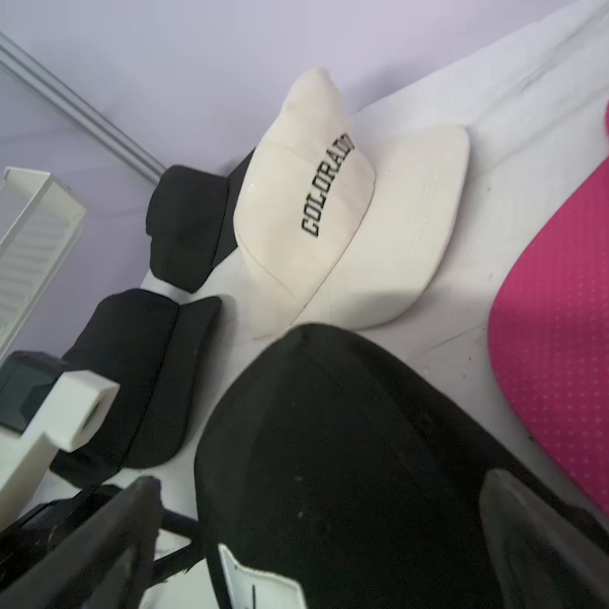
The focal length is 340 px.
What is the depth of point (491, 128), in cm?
25.1
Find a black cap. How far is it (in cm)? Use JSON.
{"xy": [193, 199], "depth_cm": 46.3}
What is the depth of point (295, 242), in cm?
27.2
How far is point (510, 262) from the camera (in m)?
0.197
